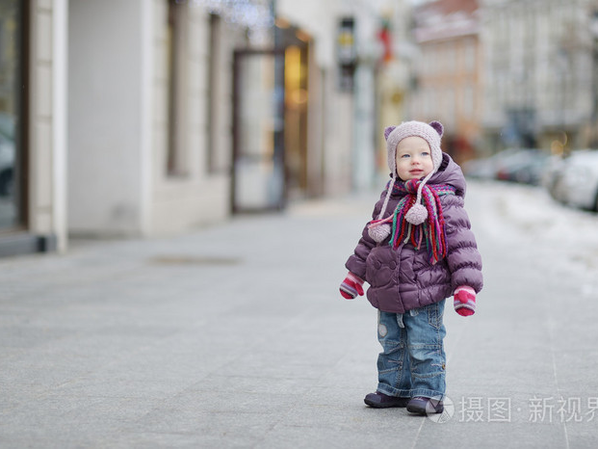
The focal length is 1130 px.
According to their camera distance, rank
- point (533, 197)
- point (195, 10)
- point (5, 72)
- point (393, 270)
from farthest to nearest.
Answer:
point (533, 197) > point (195, 10) > point (5, 72) > point (393, 270)

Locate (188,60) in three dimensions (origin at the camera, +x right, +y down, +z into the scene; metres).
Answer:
(-1.68, -2.49, 17.07)

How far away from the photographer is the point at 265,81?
20595 mm

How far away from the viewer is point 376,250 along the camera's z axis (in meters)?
5.04

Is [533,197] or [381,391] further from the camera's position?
[533,197]

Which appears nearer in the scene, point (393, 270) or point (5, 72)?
point (393, 270)

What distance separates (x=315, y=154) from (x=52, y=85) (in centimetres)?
1546

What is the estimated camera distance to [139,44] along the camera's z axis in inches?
582

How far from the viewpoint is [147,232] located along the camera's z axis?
14997 mm

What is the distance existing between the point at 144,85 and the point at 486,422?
10702 mm

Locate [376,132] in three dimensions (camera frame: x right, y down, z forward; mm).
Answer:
(2843, -3394, 41557)

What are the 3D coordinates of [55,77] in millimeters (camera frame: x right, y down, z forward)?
(-2660, -1603, 12303)

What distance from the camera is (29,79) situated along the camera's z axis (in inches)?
473

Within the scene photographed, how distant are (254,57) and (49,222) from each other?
8.52 m

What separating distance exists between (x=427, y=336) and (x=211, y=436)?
109 centimetres

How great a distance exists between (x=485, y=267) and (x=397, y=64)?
4089cm

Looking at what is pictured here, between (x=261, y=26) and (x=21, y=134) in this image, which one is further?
(x=261, y=26)

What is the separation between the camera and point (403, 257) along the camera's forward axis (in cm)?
497

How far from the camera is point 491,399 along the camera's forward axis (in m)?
5.34

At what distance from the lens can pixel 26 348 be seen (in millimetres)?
6621

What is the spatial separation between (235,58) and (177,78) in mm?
3105

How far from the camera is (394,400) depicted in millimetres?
5155

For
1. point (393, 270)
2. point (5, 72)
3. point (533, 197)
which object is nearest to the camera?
point (393, 270)
